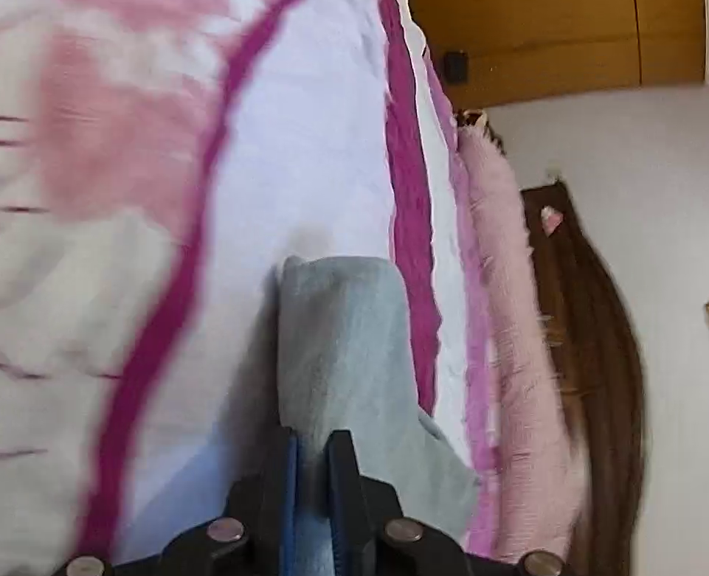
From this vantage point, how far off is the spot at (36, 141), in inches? 3.3 inches
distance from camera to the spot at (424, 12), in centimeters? 232.5 centimeters
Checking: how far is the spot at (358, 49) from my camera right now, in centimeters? 41.0 centimeters
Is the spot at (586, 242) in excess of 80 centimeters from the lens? yes
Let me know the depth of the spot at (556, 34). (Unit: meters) 2.323 meters
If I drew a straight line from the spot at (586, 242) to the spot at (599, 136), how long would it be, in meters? 0.933 meters
